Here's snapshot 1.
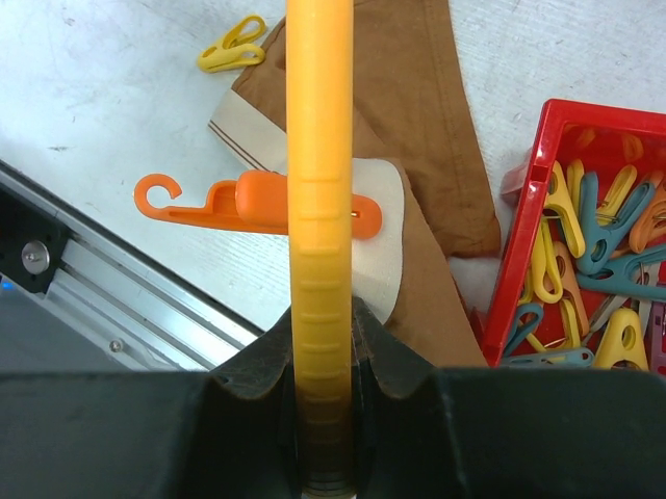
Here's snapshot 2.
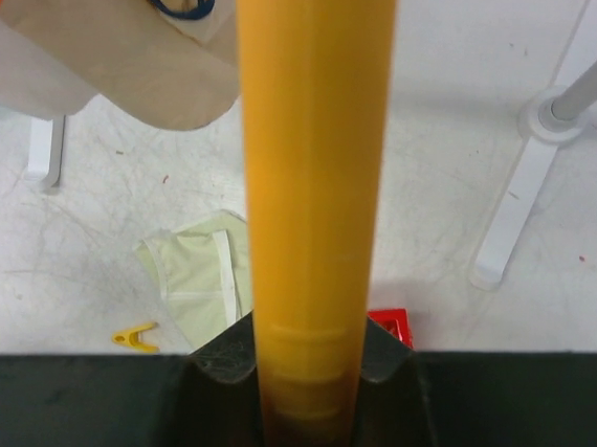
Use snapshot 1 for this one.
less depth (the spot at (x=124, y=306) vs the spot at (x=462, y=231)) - the spot at (x=462, y=231)
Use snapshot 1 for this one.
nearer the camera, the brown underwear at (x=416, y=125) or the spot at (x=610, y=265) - the spot at (x=610, y=265)
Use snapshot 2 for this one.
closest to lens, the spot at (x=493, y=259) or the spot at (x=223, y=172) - the spot at (x=493, y=259)
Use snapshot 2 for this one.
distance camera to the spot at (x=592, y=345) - 40.6 centimetres
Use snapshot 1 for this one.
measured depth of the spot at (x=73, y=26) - 34.1 centimetres
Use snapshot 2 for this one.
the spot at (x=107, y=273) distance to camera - 51.4 centimetres
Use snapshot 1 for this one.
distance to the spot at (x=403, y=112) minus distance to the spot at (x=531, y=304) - 4.3 centimetres
